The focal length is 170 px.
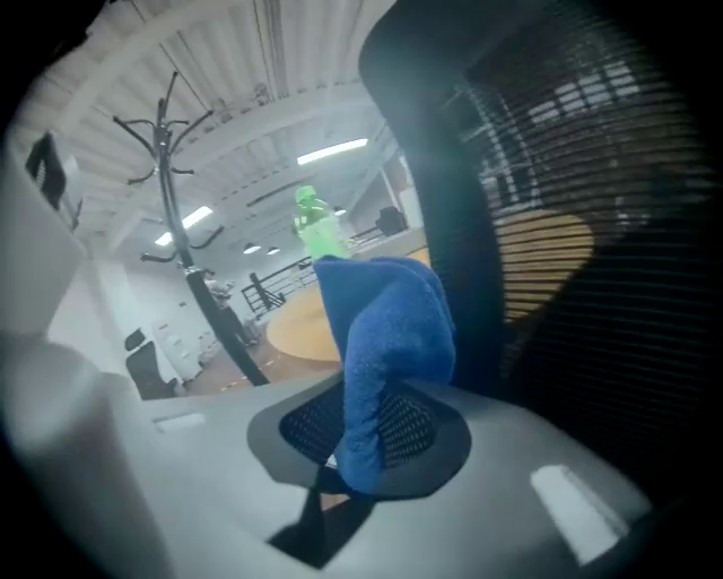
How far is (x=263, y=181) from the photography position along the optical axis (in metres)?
3.17

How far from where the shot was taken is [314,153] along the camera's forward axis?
223.5 cm

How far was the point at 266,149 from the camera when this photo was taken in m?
2.24

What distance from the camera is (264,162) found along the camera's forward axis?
2565 mm

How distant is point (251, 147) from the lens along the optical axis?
6.556 feet

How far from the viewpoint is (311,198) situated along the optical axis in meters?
0.24

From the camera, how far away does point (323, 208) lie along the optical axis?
0.25 meters

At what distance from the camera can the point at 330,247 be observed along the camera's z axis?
0.834 feet
